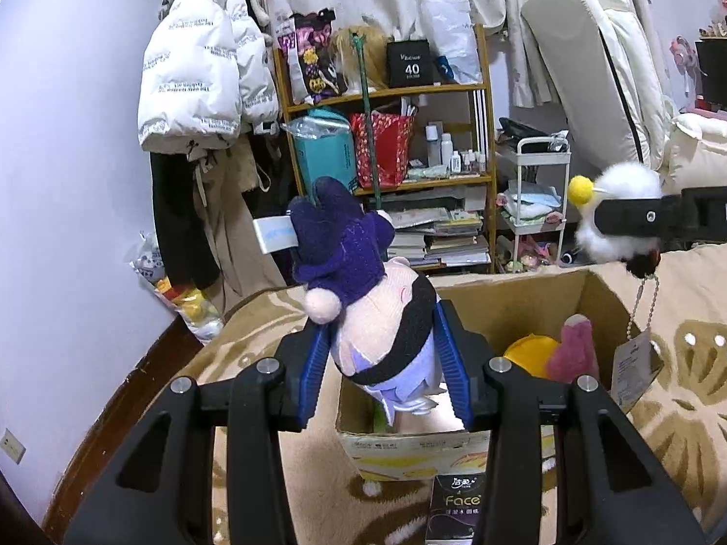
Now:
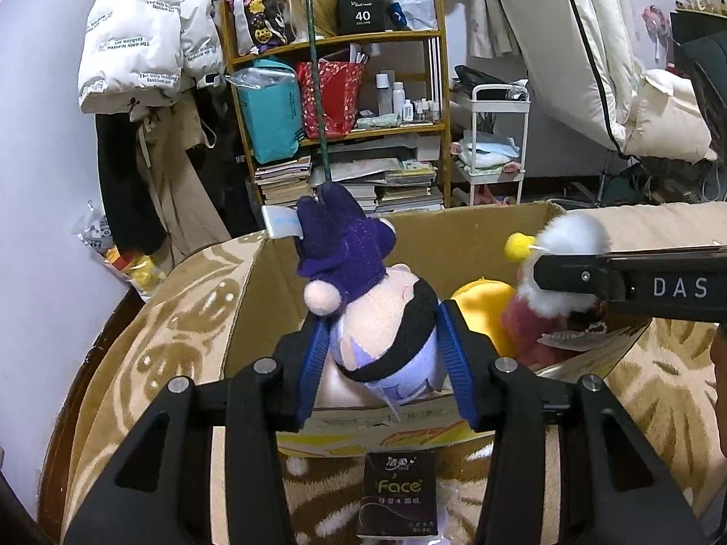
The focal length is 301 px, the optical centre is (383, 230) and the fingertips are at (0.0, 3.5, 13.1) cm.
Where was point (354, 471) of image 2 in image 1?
[422, 491]
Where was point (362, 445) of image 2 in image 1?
[435, 468]
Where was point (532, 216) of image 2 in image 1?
[573, 282]
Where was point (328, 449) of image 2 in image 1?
[405, 472]
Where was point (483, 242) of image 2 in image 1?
[531, 300]
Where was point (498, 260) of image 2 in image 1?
[543, 319]
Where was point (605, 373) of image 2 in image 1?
[626, 410]
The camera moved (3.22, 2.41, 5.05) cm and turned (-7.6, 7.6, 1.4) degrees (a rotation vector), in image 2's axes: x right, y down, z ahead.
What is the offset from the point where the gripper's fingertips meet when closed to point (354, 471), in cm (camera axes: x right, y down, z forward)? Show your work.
In image 1: (422, 491)
Lens distortion: too large to triangulate
Estimated depth ≈ 16.2 cm
Right of the camera ≈ -2.0 cm
Down from the camera ≈ 17.1 cm
Offset = (right, down, depth) - fingertips = (-2.0, 17.1, 16.2) - (0.0, 3.5, 13.1) = (-2.0, 13.6, 3.1) cm
Between the fingers? no
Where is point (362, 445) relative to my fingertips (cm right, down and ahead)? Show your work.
In image 1: (435, 468)
Lens distortion: too large to triangulate
Estimated depth ≈ 15.1 cm
Right of the camera ≈ -1.3 cm
Down from the camera ≈ 13.3 cm
Offset = (right, down, depth) - fingertips = (-1.3, 13.3, 15.1) - (0.0, 3.5, 13.1) = (-1.3, 9.8, 2.0) cm
Between the fingers? no
